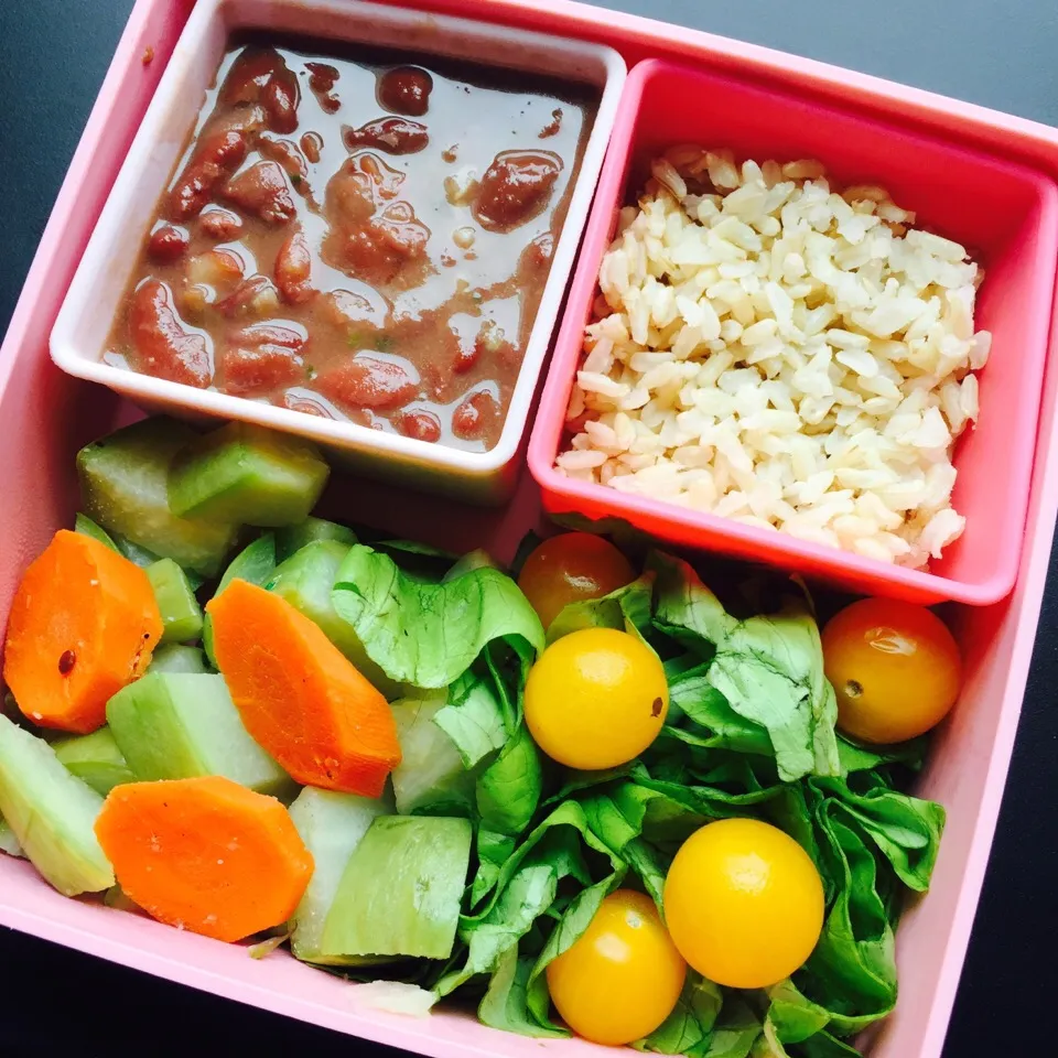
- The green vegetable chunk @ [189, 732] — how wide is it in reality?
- 0.7 inches
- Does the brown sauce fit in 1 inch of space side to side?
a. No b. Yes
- a.
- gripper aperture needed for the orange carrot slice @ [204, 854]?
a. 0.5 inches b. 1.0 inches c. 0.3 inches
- b.
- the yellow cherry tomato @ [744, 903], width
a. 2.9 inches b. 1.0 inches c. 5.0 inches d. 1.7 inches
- b.
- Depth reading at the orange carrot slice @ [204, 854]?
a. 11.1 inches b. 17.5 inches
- a.
